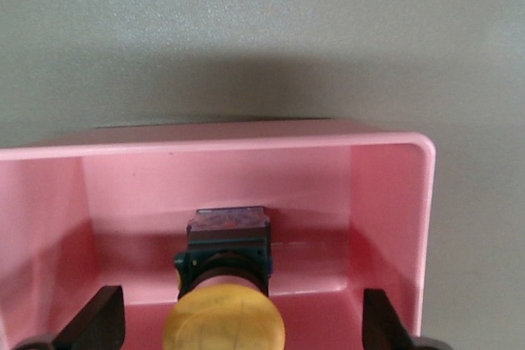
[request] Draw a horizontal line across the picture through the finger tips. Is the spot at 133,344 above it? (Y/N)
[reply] N
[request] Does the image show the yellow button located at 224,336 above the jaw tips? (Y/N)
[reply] N
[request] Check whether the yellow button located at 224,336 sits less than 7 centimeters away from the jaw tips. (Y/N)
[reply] Y
